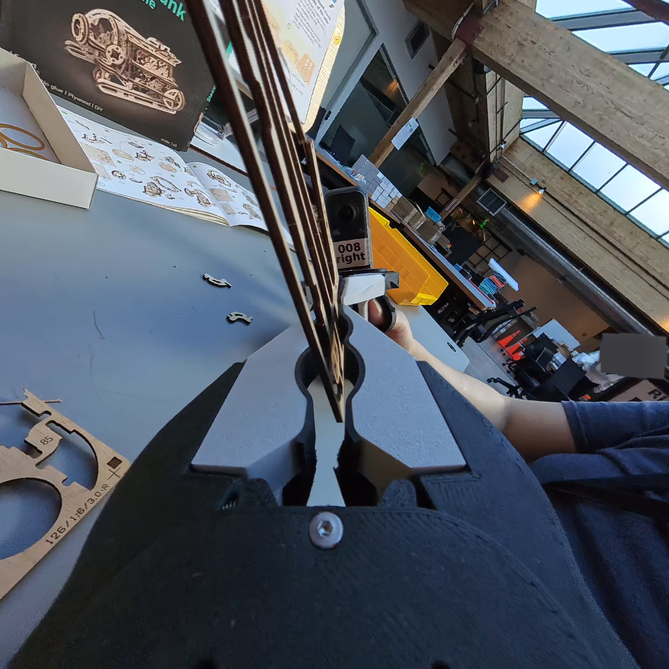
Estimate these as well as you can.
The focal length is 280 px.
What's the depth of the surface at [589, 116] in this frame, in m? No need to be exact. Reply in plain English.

Roughly 3.3 metres.

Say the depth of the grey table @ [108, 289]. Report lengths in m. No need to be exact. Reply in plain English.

Around 0.2 metres.

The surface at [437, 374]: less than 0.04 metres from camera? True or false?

False.

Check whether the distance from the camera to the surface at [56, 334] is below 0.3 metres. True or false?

True.

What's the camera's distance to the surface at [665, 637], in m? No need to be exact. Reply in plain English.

Maybe 0.2 metres.

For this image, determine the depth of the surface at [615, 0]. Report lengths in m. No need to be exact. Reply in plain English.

Maybe 3.7 metres.

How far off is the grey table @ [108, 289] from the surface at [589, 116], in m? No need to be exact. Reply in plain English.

Estimated: 5.1 metres.

